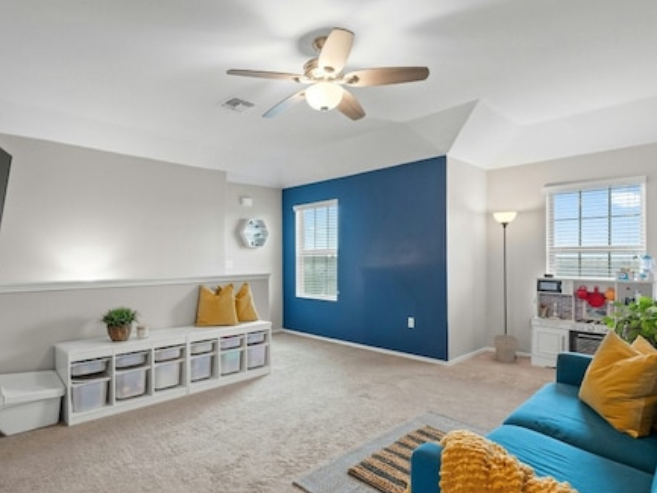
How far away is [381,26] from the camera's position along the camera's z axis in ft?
8.67

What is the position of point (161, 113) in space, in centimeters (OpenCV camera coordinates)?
(-166, -131, 392)

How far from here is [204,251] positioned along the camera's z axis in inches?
212

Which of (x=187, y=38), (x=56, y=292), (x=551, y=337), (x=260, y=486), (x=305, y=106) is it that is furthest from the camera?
(x=551, y=337)

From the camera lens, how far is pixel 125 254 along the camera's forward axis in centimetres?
460

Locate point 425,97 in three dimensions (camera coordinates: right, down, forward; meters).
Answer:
(0.85, -1.34, 3.89)

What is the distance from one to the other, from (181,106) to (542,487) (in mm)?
3835

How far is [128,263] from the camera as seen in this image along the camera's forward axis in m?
4.63

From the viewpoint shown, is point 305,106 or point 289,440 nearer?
point 289,440

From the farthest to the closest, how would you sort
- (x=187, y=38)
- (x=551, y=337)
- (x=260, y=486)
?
(x=551, y=337)
(x=187, y=38)
(x=260, y=486)

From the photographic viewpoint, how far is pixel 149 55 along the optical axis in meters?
2.85

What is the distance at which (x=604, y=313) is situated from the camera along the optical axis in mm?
4800

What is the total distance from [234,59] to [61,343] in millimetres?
2658

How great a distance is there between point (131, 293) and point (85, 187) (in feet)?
4.90

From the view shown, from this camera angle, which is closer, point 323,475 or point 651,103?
point 323,475

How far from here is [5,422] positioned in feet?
8.57

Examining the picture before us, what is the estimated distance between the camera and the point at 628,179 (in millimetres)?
4784

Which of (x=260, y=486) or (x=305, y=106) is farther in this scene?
(x=305, y=106)

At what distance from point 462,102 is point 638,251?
2583 millimetres

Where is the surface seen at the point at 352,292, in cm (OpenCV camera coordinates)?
(31, 65, 588)

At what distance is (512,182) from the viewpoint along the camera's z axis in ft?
18.2

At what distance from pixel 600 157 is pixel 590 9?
9.24 ft

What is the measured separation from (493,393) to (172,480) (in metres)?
2.89
